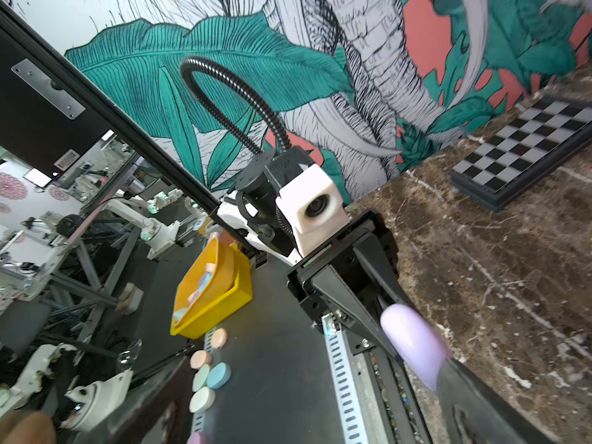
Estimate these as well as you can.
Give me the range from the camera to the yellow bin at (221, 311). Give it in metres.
~0.70 metres.

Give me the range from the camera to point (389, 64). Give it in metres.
~0.54 metres.

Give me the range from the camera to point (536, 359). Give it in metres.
~0.32 metres.

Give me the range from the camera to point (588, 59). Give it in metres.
~0.57 metres.

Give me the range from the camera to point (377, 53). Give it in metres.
~0.53 metres.

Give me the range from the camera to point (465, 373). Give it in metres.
~0.08 metres.

